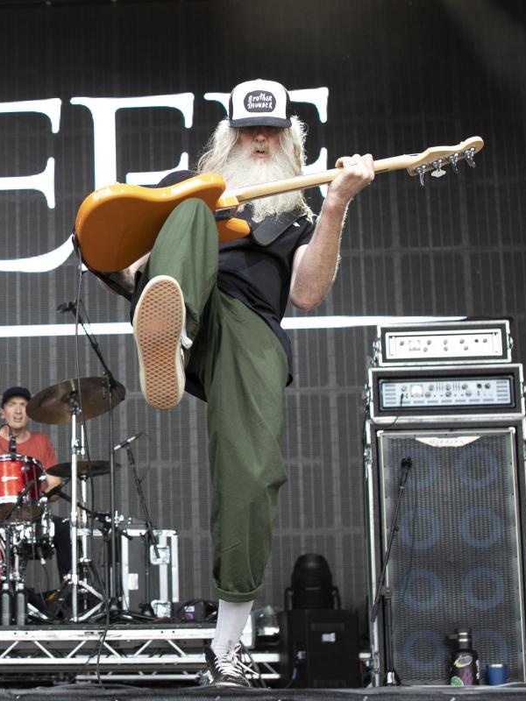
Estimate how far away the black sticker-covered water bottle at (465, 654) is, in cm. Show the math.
Edges: (463, 628), (463, 686)
Real size: about 21.3 cm
Size in pixels = 686 - 628 = 58 px
Focal length: about 1220 px
Distance from the camera = focal length * real size / size in pixels = 1220 * 21.3 / 58 = 448.0 cm
